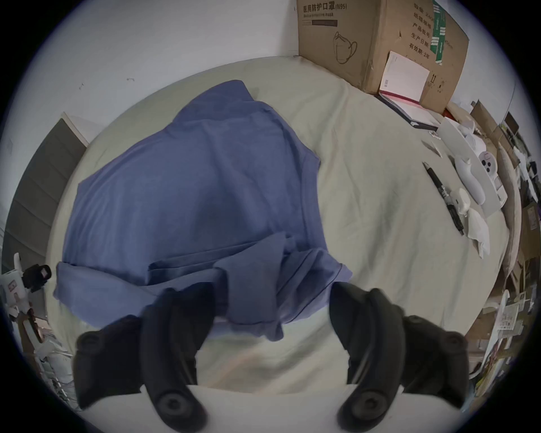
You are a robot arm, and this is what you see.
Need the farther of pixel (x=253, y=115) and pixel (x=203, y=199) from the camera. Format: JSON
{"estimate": "pixel (x=253, y=115)"}
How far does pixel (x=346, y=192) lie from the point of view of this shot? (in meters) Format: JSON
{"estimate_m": 0.175}
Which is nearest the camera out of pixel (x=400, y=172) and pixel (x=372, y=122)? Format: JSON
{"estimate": "pixel (x=400, y=172)"}
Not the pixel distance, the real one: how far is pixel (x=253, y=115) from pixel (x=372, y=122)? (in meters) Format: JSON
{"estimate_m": 0.232}
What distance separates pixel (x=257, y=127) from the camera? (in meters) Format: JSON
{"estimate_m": 0.237}
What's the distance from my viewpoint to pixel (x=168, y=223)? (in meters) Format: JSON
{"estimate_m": 0.220}
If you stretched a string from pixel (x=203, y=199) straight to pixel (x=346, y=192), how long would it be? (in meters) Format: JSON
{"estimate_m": 0.172}
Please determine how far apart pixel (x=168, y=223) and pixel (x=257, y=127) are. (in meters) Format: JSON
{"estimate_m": 0.210}
